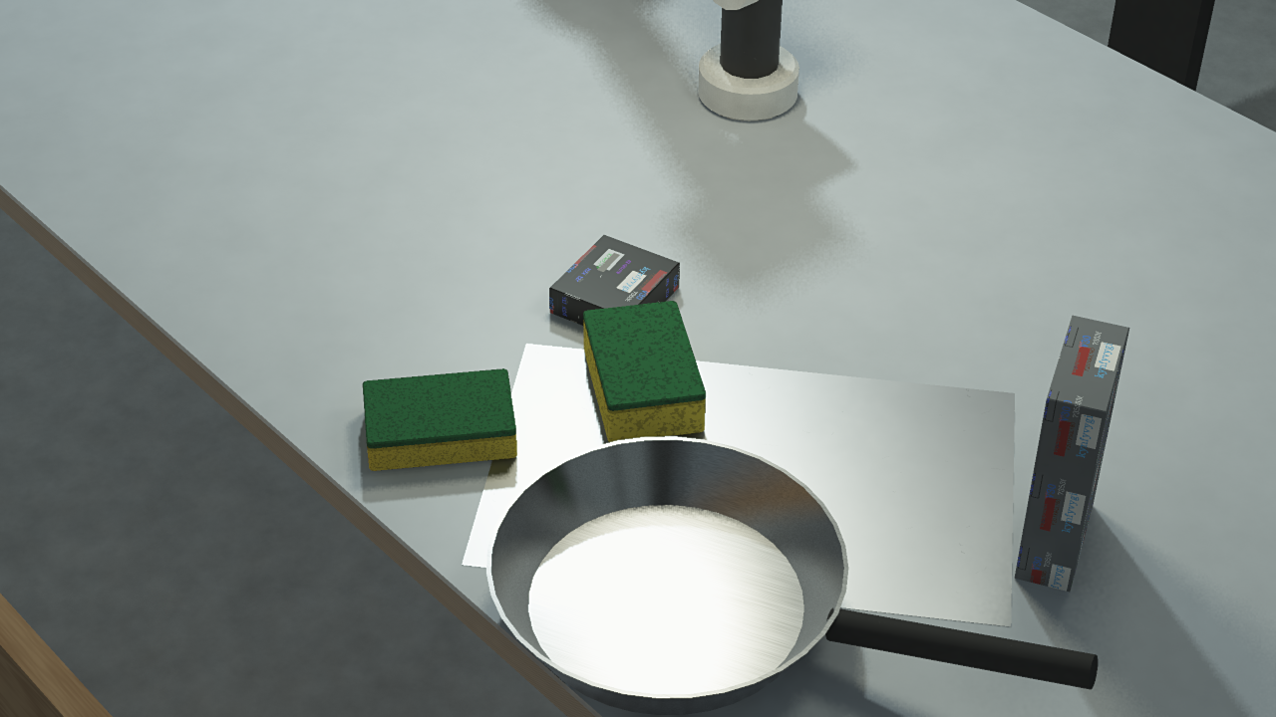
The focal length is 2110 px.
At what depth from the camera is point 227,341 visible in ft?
5.369

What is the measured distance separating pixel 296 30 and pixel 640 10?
326 millimetres

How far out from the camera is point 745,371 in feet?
5.292

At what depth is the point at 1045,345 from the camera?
164.1 centimetres

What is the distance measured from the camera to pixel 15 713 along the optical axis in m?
1.251

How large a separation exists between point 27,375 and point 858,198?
63.71 inches

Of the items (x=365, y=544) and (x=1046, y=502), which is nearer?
(x=1046, y=502)

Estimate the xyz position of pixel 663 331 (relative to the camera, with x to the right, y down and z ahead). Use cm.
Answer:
(1.9, -2.1, 158.9)

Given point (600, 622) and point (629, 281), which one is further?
point (629, 281)

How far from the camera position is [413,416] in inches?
60.15

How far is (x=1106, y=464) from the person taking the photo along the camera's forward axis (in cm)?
153.8

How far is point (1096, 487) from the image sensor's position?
1.476 m

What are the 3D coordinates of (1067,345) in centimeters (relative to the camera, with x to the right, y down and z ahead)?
(28.1, -0.9, 138.3)

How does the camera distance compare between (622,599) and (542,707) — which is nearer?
(622,599)

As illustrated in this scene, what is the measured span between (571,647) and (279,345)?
39.1cm

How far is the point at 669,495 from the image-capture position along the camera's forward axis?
4.904 ft

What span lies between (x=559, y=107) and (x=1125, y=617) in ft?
2.401
